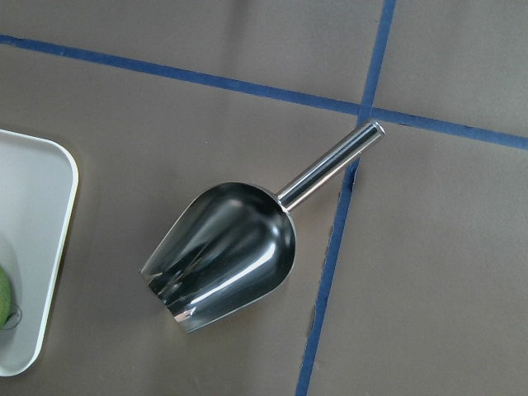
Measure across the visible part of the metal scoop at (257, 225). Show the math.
Real size ≈ 23.7 cm
Edges: (162, 302), (380, 126)
Size in the image = √((380 - 162)² + (302 - 126)²) = 280 px
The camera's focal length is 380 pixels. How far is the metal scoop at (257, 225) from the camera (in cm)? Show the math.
Depth = focal length · real size / size in the image = 380 · 23.7 / 280 = 32.2 cm
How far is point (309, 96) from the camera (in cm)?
34.4
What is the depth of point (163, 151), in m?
0.354
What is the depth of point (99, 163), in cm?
35.9
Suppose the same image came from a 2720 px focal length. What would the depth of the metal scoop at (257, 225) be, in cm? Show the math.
Depth = focal length · real size / size in the image = 2720 · 23.7 / 280 = 230.2 cm
